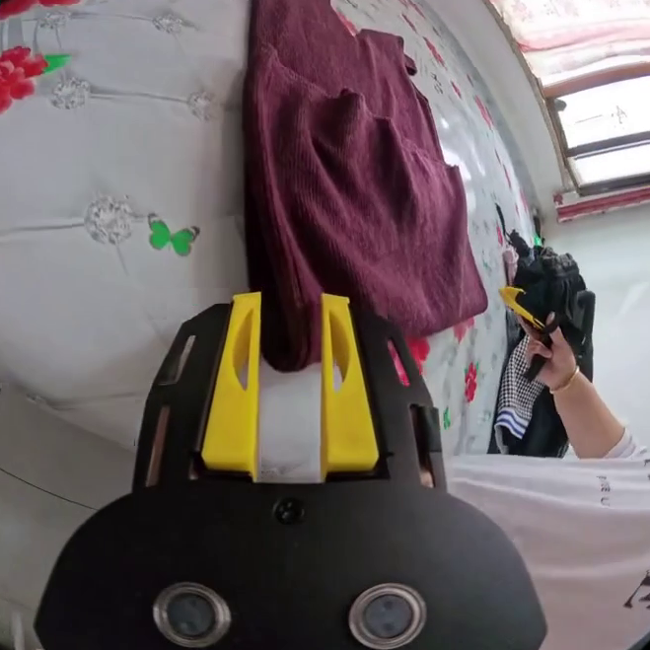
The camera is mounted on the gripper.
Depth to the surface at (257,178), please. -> 17.0cm.
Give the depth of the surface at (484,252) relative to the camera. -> 56.9cm.
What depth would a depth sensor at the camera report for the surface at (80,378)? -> 11.3cm.
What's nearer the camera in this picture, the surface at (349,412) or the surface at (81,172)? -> The surface at (349,412).
